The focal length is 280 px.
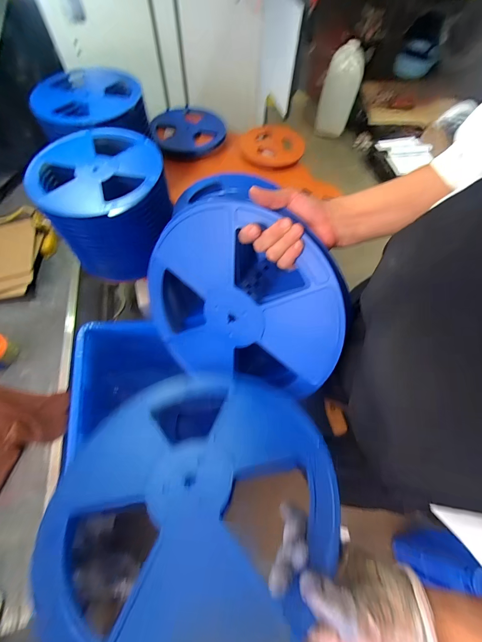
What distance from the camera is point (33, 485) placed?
0.697 meters

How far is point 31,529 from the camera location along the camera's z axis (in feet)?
2.156

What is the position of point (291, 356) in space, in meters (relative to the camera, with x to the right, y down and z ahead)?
(0.076, 0.054, 0.427)

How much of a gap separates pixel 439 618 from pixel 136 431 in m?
0.371

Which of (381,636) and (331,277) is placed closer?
(381,636)

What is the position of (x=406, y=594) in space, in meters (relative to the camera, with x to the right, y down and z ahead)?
(0.151, 0.250, 0.259)

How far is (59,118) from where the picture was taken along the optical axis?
830mm

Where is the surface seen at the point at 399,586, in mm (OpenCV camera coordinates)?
(147, 247, 264)

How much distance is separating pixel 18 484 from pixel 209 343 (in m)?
0.642

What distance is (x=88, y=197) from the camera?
681mm

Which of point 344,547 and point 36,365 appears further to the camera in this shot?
point 36,365

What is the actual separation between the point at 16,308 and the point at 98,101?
70.8 cm

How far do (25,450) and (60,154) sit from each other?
2.494 ft

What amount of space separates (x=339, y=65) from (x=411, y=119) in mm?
679

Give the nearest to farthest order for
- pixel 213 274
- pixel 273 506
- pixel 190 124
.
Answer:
pixel 213 274 < pixel 273 506 < pixel 190 124

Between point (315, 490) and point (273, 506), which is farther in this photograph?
point (273, 506)

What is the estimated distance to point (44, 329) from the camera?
0.900 meters

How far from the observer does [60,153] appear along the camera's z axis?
73.2 centimetres

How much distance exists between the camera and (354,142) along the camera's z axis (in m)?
2.192

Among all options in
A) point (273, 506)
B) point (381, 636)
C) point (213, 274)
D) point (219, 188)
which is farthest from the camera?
point (219, 188)

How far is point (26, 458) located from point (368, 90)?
2.821m

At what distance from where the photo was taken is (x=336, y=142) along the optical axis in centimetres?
221.5

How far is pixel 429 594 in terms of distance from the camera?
0.863ft
